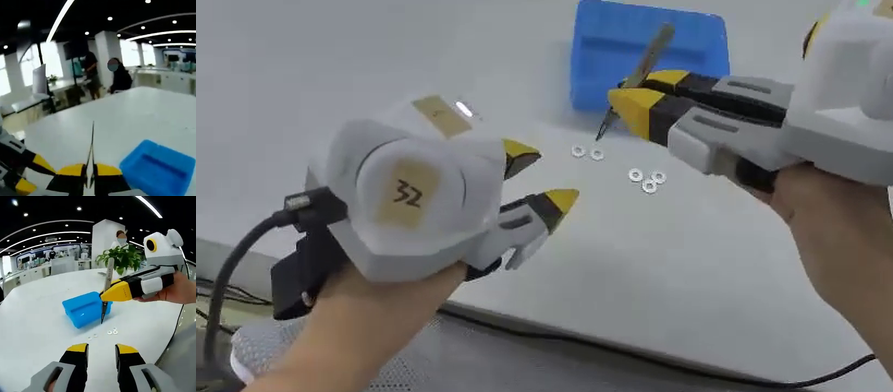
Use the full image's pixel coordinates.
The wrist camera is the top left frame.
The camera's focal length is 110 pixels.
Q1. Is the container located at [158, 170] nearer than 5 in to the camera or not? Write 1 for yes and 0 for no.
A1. 0

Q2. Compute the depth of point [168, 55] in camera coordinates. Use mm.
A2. I'd estimate 4166 mm.

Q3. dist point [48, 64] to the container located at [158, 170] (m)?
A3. It comes to 4.396 m.

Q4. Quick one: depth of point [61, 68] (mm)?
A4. 4122 mm, roughly.

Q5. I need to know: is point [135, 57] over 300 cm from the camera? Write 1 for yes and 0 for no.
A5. 1

